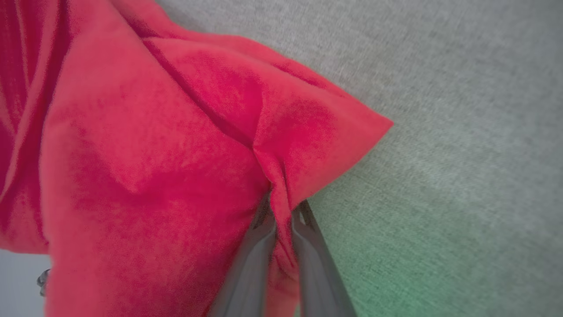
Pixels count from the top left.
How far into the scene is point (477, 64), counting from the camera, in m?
~0.088m

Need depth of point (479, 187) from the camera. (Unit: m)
~0.084m

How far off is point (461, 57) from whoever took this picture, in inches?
~3.5in

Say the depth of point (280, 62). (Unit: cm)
~10.1cm

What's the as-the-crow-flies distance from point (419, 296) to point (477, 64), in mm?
~99mm

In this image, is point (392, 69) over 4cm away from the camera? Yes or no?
Yes

